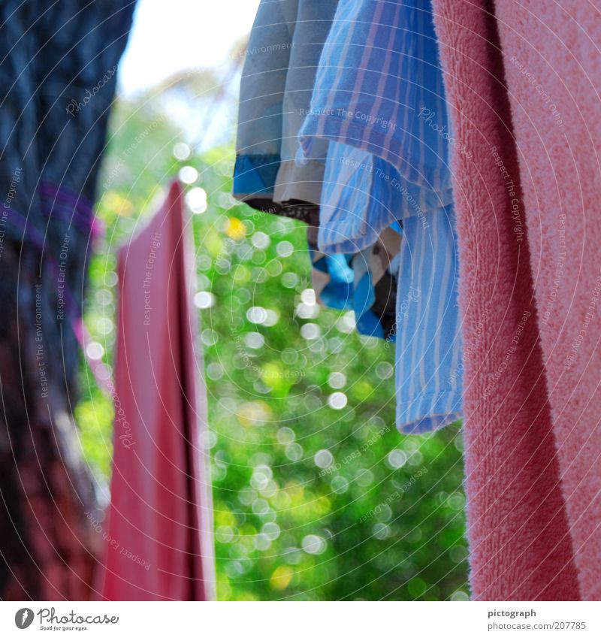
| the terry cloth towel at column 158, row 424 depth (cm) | 151 |
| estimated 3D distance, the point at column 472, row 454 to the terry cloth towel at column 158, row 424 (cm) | 61 |
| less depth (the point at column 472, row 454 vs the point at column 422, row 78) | point at column 472, row 454 |
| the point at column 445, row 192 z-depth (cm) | 126 |
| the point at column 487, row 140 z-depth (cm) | 107 |
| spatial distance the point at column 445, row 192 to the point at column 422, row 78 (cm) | 15 |
